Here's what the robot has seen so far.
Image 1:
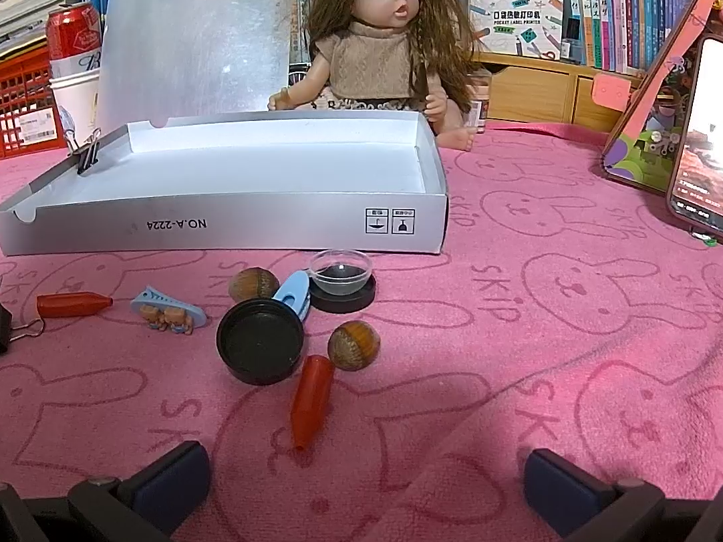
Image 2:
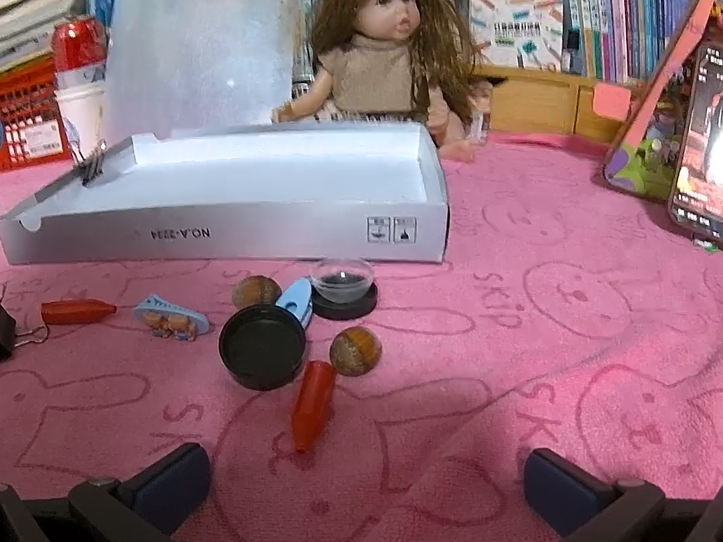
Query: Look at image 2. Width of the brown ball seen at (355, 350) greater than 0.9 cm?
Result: Yes.
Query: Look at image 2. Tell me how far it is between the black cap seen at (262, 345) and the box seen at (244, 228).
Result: Around 10.2 cm.
